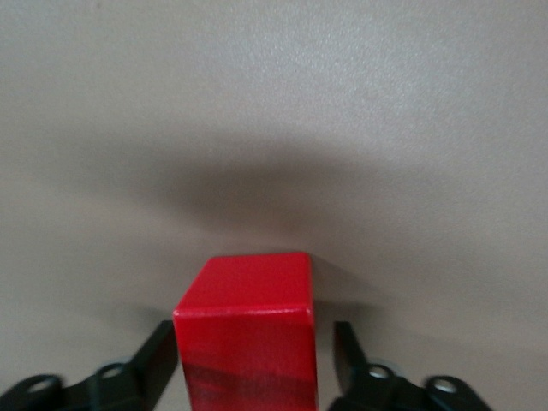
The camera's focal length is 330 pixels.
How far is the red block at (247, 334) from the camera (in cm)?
11.2
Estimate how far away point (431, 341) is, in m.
0.16
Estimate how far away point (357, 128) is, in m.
0.14
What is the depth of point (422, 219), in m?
0.14
